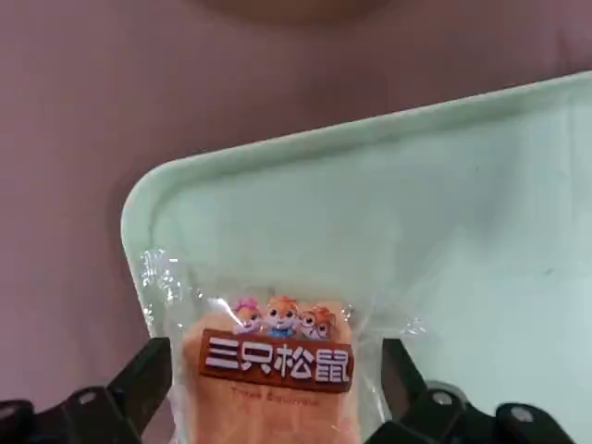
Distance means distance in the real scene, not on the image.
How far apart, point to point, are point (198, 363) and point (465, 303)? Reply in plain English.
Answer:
The 3D distance between point (198, 363) and point (465, 303) comes to 13.7 cm.
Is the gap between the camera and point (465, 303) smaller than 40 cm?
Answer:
Yes.
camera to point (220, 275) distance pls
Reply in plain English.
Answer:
From where the picture was taken, point (220, 275) is about 18.4 cm away.
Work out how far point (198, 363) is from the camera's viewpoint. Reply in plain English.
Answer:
The z-distance from the camera to point (198, 363) is 14.2 cm.
